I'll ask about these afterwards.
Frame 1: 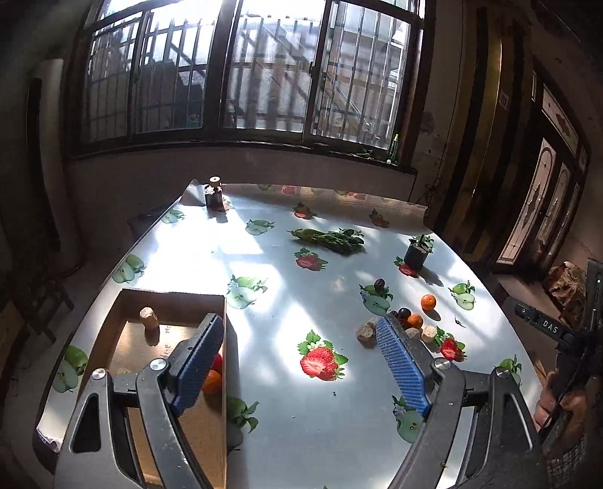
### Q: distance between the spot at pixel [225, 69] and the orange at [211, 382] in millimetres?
1550 millimetres.

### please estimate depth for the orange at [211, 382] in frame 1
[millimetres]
239 millimetres.

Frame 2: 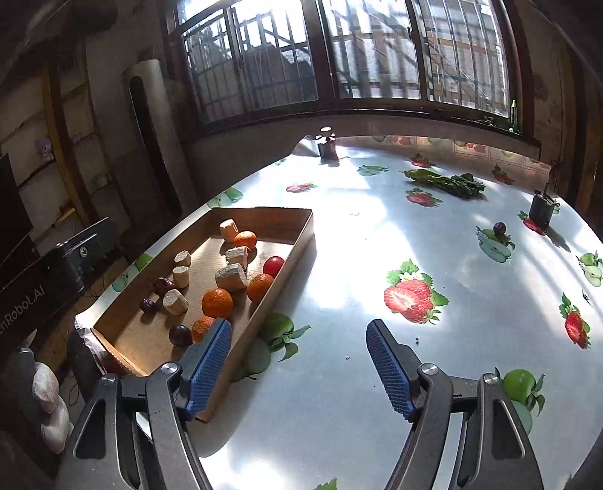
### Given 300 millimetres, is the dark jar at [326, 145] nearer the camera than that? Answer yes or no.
No.

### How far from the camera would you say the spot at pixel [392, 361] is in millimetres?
78 millimetres.

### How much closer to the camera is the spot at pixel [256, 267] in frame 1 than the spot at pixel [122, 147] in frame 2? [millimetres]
790 millimetres.

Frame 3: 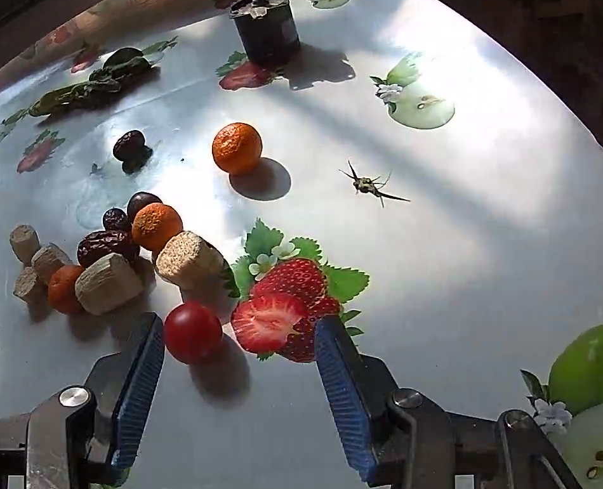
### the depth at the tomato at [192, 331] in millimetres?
172 millimetres.

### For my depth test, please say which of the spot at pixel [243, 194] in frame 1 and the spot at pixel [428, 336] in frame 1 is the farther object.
The spot at pixel [243, 194] in frame 1.

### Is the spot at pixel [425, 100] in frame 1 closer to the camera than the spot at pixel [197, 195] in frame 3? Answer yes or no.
No.

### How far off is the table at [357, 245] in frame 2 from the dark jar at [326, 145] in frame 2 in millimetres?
473 millimetres.

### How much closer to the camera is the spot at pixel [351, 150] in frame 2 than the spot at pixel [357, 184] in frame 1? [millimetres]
712 millimetres.

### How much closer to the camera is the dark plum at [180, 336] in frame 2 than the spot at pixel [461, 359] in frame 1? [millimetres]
120 millimetres.

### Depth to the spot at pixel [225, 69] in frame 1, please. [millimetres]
1030 millimetres.

